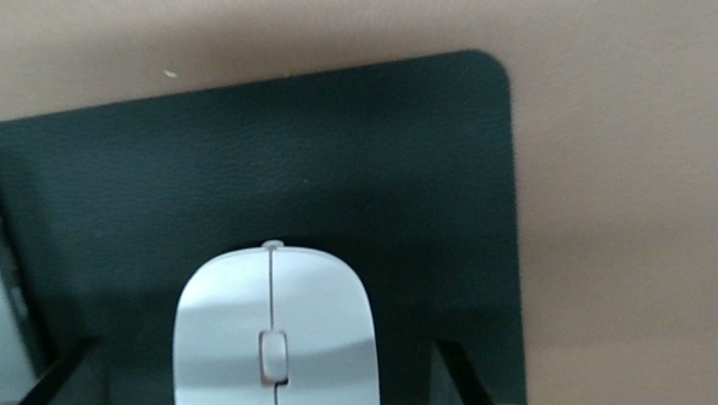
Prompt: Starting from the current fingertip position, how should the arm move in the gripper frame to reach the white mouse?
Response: 0.1 inches right, 0.0 inches down, 0.5 inches back

